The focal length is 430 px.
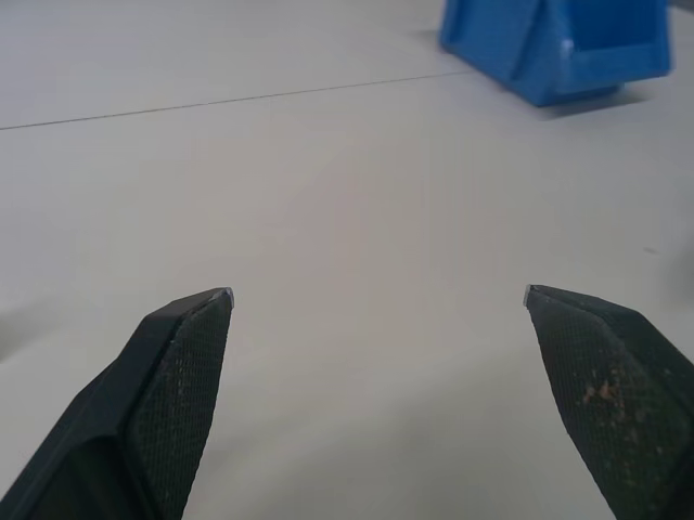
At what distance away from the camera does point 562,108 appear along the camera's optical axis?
0.339 metres

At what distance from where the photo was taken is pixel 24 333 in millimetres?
166

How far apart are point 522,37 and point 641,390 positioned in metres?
0.347

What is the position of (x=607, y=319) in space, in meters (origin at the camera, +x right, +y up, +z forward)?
(0.045, -0.010, 0.073)

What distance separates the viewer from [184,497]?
0.233ft

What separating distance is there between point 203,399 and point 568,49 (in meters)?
0.349

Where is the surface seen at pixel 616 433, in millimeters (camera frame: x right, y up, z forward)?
(43, -28, 68)

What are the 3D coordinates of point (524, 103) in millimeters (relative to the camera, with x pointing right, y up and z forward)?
(141, 128, 340)

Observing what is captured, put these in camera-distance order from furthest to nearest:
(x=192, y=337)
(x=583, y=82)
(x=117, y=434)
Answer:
1. (x=583, y=82)
2. (x=192, y=337)
3. (x=117, y=434)

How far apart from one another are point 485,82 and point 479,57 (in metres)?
0.034

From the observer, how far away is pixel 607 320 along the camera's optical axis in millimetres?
73

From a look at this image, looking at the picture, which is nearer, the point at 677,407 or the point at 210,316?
the point at 677,407

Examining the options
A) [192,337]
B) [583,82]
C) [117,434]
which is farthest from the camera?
[583,82]

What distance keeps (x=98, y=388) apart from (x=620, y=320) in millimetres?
84

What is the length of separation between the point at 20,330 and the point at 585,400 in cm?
19.3

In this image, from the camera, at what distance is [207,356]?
3.35 inches

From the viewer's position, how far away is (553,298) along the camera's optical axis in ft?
0.297

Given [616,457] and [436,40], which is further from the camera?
[436,40]

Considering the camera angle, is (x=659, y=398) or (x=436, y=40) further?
(x=436, y=40)

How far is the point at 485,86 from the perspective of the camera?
357 mm

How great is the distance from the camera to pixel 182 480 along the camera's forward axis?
2.77 inches

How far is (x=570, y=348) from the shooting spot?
3.24 inches
